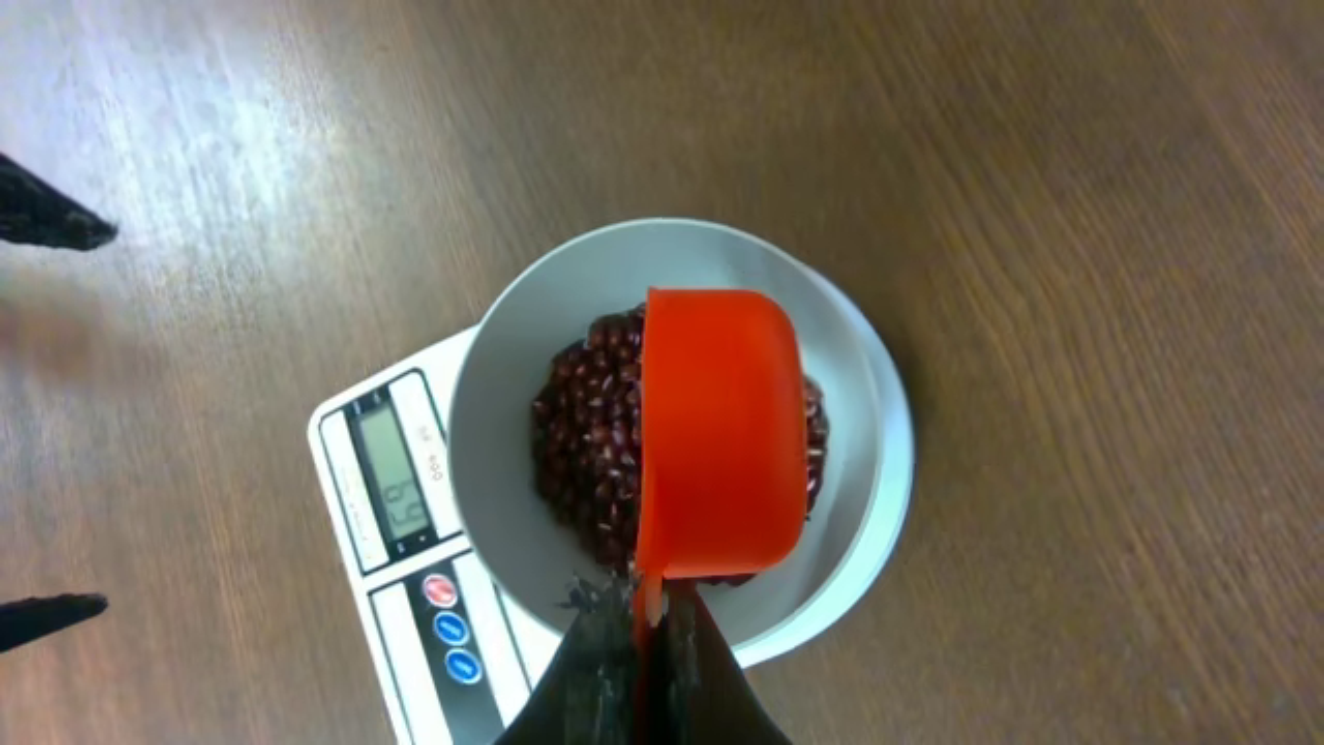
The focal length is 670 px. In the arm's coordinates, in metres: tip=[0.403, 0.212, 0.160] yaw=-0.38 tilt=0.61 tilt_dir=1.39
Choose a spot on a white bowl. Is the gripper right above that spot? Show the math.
White bowl: pixel (869, 445)
Going straight down, the gripper lands at: (716, 537)
Gap right in the image ≈ 0.045 m
Gap up in the image ≈ 0.030 m
Image right, in the arm's axes = (cos(yaw), sin(yaw)) = (cos(-0.38), sin(-0.38)) = (0.929, -0.371)
Image up, in the arm's axes = (-sin(yaw), cos(yaw)) = (0.371, 0.929)
Move = gap right × image right + gap up × image up = 0.045 × (0.929, -0.371) + 0.030 × (0.371, 0.929) = (0.053, 0.011) m
New position = tip + move = (0.403, 0.212) + (0.053, 0.011) = (0.456, 0.223) m
Length of the move = √(0.053² + 0.011²) = 0.054 m
Lined up (within 0.02 m)? 0.054 ≥ 0.02, so no
